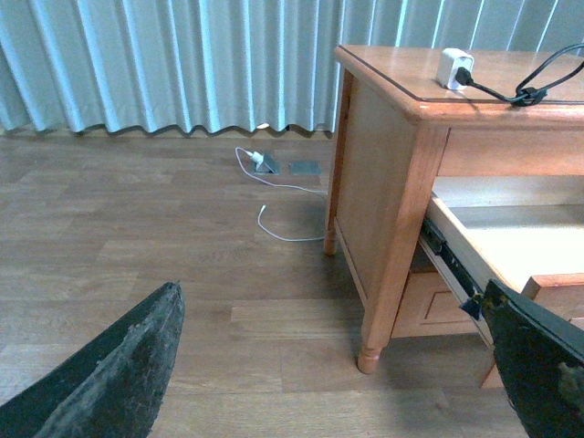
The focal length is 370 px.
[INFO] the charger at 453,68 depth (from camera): 0.41m
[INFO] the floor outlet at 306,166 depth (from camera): 1.49m
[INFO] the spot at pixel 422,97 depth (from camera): 0.38m
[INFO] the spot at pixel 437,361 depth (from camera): 0.70m
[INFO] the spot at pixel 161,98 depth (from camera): 1.65m
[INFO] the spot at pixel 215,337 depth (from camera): 0.75m
